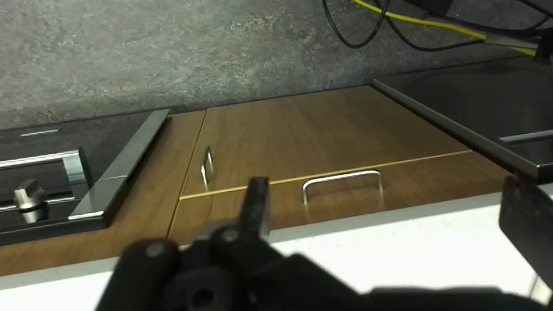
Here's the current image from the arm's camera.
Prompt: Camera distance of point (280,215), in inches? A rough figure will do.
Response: Approx. 21 inches

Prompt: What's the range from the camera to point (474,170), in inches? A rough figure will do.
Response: Approx. 22 inches

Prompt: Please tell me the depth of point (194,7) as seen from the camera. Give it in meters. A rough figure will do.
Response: Approx. 1.13 meters

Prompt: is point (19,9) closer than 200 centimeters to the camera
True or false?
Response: True

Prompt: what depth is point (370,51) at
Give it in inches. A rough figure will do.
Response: Approx. 48 inches

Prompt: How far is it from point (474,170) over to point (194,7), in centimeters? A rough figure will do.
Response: Approx. 85 centimeters

